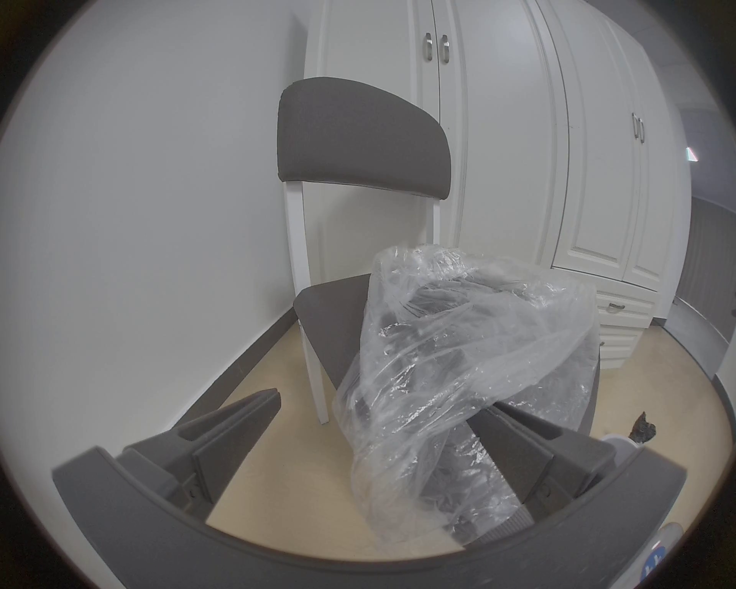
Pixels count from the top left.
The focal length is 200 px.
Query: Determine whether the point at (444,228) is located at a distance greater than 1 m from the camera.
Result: nope
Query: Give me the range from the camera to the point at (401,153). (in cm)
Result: around 33 cm
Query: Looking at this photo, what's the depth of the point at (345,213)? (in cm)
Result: around 56 cm
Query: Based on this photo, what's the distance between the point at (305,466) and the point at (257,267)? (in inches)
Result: around 26 in
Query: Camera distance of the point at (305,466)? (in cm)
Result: around 39 cm
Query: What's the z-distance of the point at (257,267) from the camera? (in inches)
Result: around 27 in
